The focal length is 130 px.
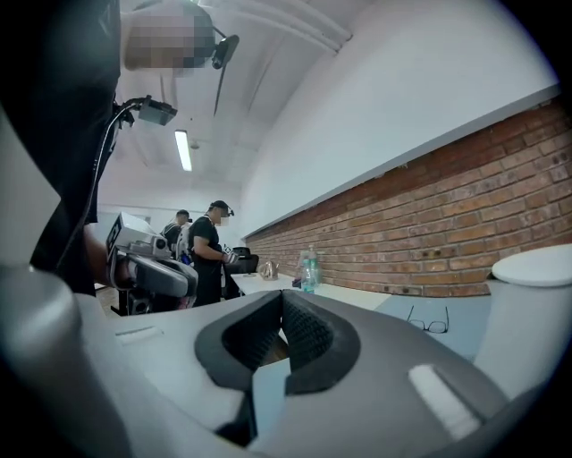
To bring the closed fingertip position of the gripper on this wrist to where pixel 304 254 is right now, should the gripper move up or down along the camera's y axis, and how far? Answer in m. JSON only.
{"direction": "down", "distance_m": 0.158}

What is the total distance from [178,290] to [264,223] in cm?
186.3

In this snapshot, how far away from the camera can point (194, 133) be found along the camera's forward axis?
1.999 m

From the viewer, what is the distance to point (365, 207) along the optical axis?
2.499ft

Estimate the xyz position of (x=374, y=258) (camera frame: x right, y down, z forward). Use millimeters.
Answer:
(524, 191, 690)

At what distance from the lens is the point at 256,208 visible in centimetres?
237.8

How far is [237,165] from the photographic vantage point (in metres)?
3.117

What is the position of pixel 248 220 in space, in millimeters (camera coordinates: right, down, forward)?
(-747, -103, 2805)

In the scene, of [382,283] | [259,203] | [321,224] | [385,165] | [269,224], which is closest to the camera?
[385,165]

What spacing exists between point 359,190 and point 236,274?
1.703 metres

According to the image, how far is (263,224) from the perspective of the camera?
78.21 inches

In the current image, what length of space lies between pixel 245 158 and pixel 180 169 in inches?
80.01

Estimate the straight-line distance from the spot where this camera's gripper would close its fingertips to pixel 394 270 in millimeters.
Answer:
773

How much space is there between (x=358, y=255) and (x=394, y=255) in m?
0.225

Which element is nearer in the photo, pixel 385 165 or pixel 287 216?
pixel 385 165

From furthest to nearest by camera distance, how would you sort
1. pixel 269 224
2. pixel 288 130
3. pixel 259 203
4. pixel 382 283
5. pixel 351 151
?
1. pixel 259 203
2. pixel 269 224
3. pixel 288 130
4. pixel 351 151
5. pixel 382 283

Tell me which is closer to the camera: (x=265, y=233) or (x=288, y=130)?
(x=288, y=130)

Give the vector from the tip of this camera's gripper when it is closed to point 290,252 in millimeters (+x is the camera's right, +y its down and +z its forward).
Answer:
(75, 259, 1408)

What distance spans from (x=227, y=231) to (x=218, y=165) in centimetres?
176.1

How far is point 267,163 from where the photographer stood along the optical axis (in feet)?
6.619

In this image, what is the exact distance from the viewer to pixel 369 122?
58.1 cm

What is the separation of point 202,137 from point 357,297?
10.712ft

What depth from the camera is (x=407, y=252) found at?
1.740 ft

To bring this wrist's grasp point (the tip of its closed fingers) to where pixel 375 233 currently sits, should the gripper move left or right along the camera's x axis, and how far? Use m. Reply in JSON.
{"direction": "right", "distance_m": 0.540}

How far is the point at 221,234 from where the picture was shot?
11.549ft

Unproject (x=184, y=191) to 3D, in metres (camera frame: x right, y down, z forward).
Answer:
(-2.734, -0.920, 3.164)

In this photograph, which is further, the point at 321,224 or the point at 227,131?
the point at 227,131
